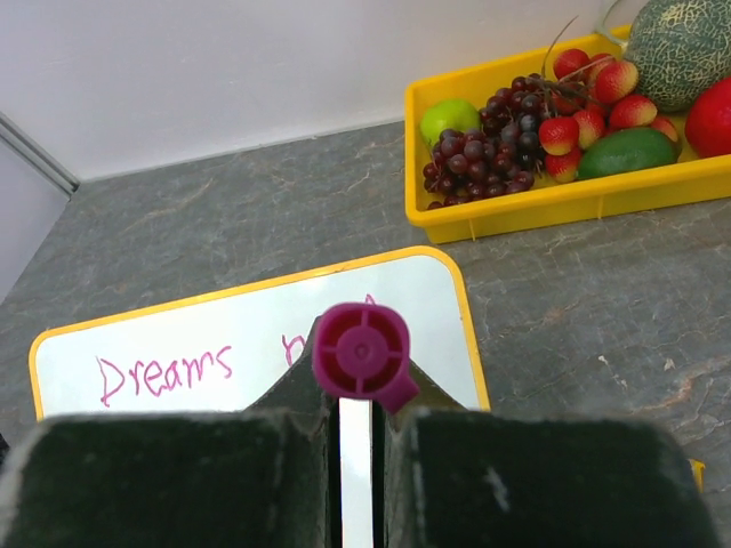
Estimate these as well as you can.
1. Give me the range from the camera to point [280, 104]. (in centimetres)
69 centimetres
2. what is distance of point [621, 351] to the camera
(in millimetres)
372 millimetres
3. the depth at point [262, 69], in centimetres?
64 centimetres
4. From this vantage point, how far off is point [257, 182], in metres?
0.68 metres
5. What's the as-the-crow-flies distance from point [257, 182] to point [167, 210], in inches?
6 inches
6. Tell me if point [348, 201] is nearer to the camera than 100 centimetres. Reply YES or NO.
YES
